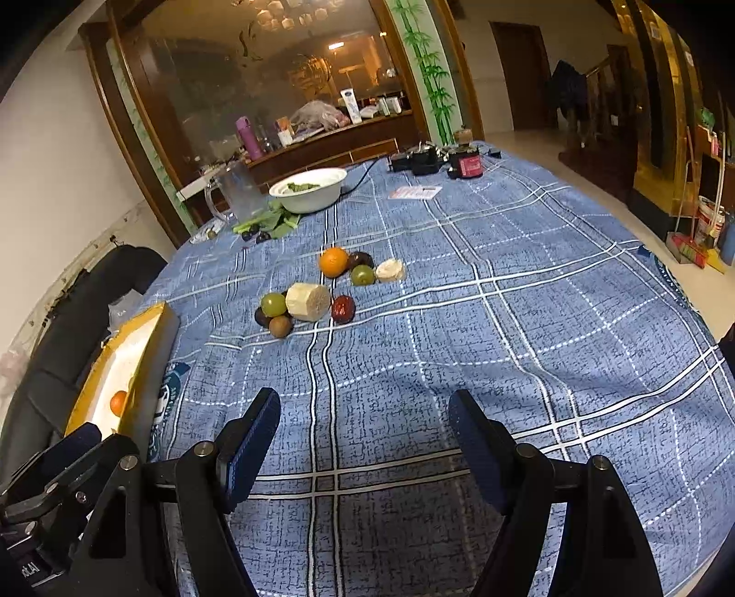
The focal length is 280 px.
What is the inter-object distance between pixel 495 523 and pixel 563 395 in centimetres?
8.3

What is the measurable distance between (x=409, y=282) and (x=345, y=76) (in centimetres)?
123.9

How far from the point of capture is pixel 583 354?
156 mm

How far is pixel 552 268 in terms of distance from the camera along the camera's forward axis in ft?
0.73

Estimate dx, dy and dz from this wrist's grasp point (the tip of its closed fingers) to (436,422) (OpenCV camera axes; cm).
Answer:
(4.5, 3.0, 3.6)

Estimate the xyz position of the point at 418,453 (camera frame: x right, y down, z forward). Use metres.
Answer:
(0.033, 0.082, 0.153)

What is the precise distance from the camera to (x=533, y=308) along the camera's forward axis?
202mm

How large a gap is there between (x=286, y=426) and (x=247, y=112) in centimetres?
148.2

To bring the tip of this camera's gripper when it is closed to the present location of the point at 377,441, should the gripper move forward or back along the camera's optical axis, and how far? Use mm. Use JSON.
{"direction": "forward", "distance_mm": 38}

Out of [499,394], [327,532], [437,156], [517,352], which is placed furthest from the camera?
[437,156]

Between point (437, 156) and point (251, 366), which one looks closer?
point (251, 366)

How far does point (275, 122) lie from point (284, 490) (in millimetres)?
1437

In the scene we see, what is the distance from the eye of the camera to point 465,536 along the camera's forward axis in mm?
107

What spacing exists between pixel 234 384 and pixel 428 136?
1.20 meters

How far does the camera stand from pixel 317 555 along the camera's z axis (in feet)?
0.38

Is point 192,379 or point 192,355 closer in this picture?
point 192,379

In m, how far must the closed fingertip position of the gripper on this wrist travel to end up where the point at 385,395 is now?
0.07

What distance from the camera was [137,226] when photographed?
4.163ft

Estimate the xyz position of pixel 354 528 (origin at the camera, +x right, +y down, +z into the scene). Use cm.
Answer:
(-0.5, 11.9, 12.6)

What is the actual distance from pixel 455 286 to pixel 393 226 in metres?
0.16

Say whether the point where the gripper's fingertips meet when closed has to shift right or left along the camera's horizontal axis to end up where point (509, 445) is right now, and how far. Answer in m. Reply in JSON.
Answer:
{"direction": "right", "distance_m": 0.043}

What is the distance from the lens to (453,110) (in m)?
1.01

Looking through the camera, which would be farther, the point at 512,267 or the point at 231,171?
the point at 231,171

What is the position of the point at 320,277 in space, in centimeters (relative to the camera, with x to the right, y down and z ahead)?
(-5.1, -4.7, 33.2)

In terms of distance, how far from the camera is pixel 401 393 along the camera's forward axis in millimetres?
188

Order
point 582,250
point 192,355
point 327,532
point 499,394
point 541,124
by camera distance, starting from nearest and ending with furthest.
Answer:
point 327,532
point 499,394
point 582,250
point 192,355
point 541,124

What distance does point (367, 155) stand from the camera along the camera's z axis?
1056mm
